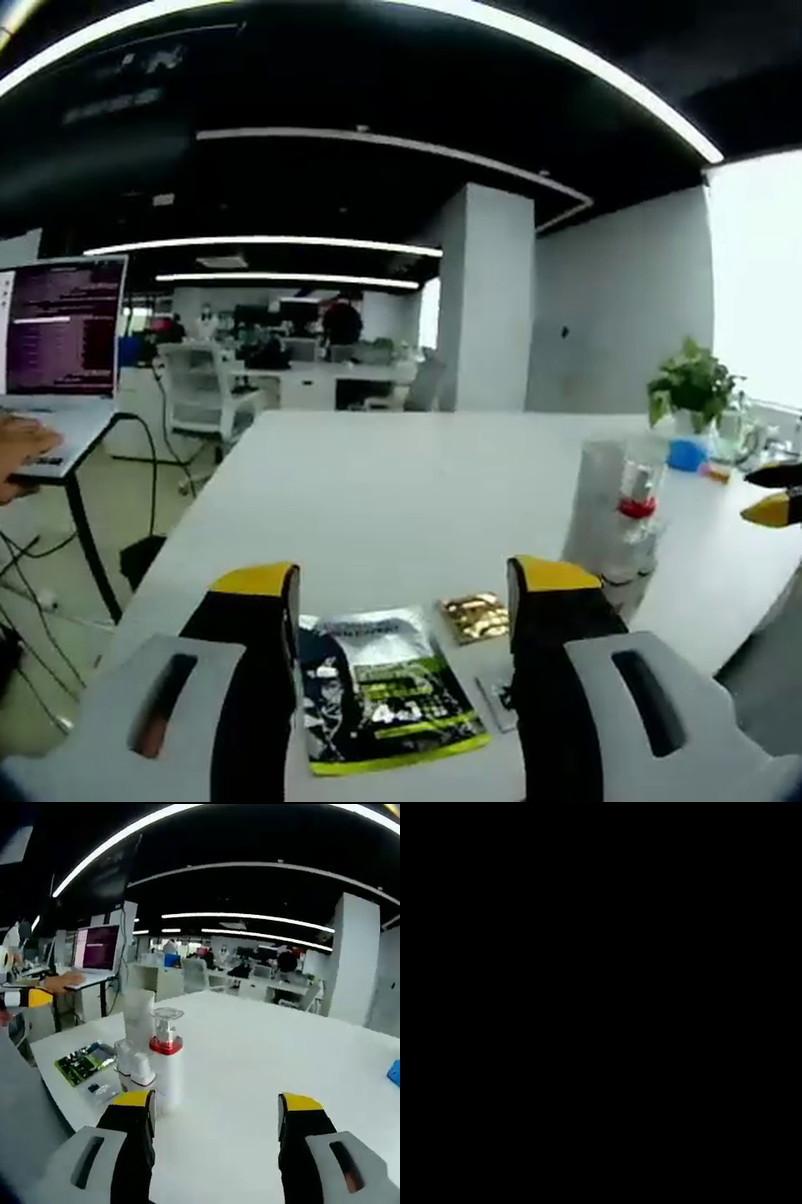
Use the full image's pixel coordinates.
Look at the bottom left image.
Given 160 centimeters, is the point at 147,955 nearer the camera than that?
no
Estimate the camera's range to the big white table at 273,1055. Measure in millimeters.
456 millimeters or so.
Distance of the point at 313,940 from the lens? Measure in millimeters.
Approximately 3724 millimeters.
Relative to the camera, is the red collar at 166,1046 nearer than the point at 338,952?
yes
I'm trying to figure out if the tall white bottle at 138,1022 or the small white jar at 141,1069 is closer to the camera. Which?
The small white jar, I think.
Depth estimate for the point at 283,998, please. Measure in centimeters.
I'd say 255.5 centimeters.
